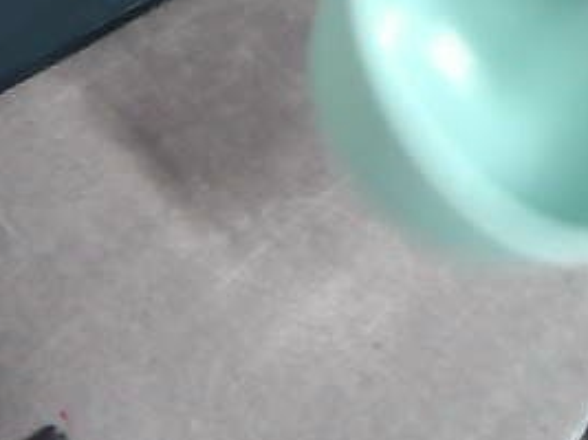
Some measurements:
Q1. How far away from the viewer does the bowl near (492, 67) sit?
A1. Estimated at 36.1 cm.

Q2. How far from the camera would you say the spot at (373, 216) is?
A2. Its depth is about 42.2 cm.

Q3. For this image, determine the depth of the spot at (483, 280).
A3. 43.0 cm, roughly.

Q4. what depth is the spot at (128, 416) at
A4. Close to 34.7 cm.

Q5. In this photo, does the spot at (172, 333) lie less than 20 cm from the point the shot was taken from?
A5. no

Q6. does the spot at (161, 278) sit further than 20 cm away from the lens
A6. yes

